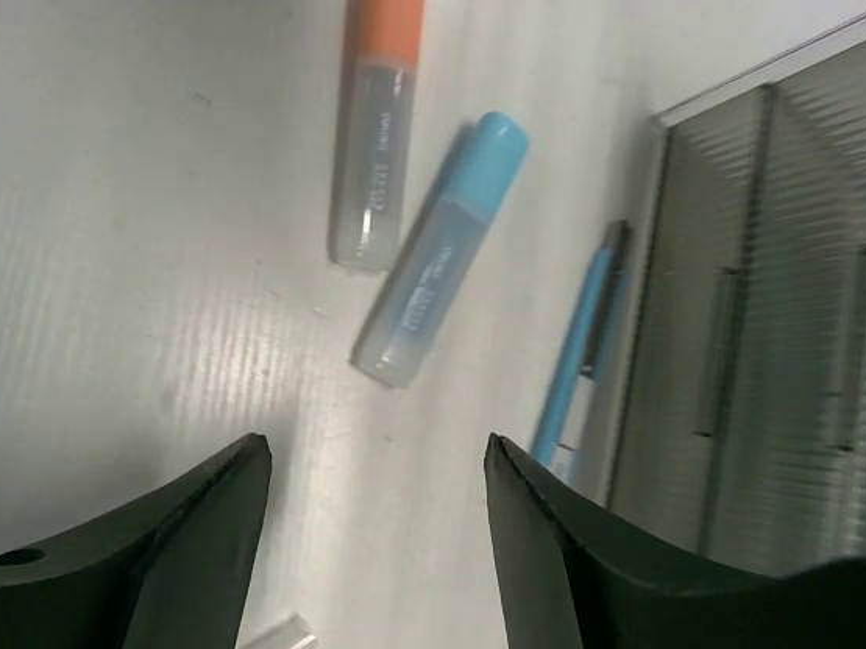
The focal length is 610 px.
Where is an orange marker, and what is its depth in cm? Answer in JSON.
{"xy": [367, 222], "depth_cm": 22.6}
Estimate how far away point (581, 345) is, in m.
0.275
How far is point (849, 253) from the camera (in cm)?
21.1
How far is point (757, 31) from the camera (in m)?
0.340
